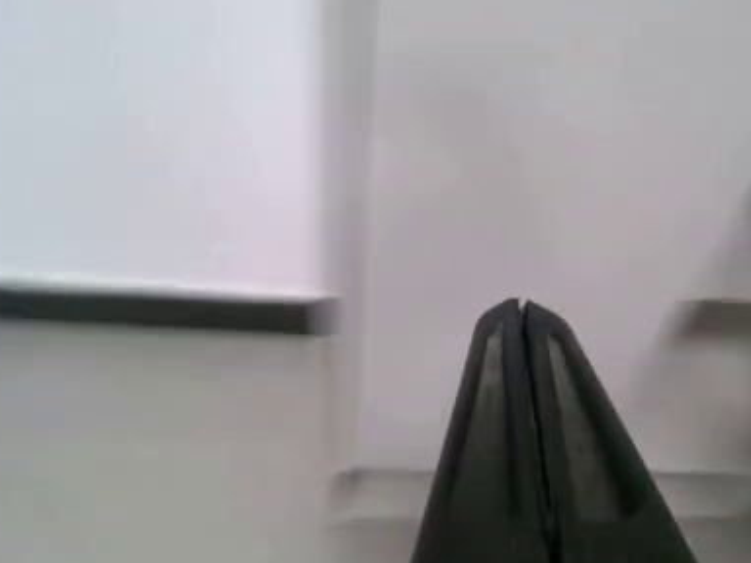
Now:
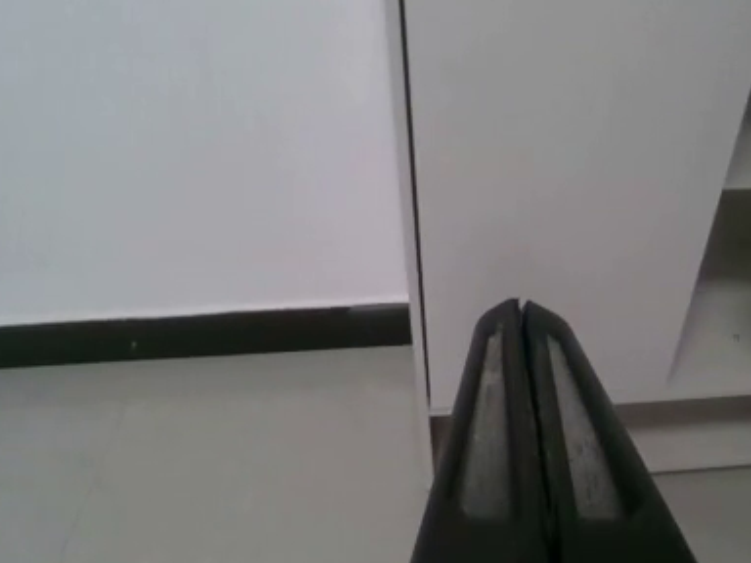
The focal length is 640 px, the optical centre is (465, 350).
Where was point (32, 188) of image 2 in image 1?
out of view
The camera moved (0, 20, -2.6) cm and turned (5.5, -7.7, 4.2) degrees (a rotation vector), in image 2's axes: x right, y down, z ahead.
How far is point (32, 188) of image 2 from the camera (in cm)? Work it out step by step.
Same point in image 1: out of view, so can't triangulate
Depth ~ 77.7 cm
